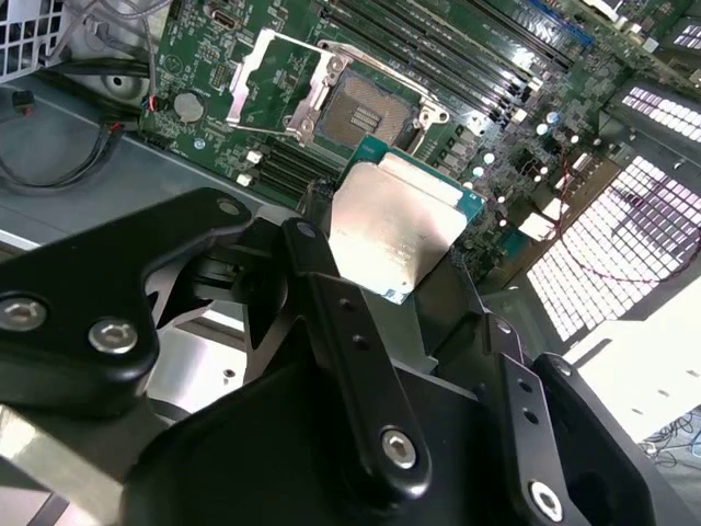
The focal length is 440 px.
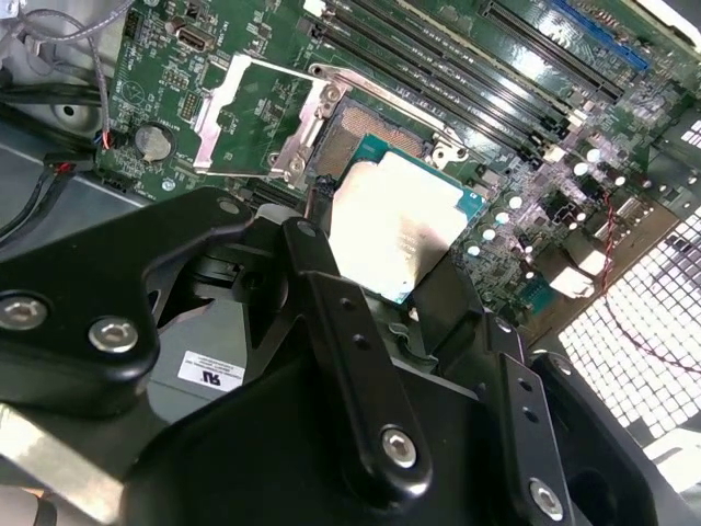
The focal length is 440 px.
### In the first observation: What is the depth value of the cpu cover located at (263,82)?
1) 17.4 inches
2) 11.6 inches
2

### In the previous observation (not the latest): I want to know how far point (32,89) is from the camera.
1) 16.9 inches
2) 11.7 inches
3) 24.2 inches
2

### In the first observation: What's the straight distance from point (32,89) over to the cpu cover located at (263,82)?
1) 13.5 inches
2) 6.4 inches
2

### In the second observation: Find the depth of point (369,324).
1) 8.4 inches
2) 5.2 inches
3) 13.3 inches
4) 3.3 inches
4

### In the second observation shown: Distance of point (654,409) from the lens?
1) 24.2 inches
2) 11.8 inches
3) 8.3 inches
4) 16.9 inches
3

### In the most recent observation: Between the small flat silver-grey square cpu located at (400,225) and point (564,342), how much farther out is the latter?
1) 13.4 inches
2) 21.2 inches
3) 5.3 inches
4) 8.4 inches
3

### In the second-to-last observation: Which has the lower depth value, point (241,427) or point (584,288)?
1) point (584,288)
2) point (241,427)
2

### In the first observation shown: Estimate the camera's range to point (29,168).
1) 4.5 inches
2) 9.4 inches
2

